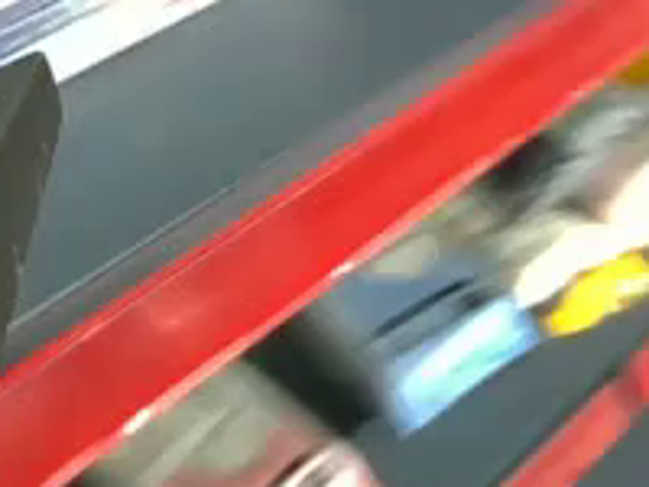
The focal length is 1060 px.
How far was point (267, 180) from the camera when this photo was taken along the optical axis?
1.154 ft

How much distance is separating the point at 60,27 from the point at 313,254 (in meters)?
0.118

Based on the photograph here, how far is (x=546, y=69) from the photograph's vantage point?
412mm

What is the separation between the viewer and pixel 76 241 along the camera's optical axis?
340mm

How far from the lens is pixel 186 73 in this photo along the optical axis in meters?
0.388

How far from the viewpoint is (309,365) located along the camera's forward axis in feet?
2.640

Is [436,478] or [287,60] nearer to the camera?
[287,60]

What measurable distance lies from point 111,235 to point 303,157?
67 mm

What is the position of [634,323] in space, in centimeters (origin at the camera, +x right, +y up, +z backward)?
(24.0, -6.1, -81.6)

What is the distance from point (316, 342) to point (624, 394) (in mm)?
233

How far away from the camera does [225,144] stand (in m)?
0.361

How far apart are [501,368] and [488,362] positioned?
0.021 m

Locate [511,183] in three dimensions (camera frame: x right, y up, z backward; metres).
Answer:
(0.147, 0.046, -0.825)

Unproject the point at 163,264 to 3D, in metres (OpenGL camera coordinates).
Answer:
(-0.048, -0.006, -0.336)

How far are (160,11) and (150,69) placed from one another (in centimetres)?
2.5

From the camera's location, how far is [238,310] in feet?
1.174

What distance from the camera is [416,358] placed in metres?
0.754

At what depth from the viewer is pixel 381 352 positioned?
754 mm

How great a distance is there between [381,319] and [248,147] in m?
0.429
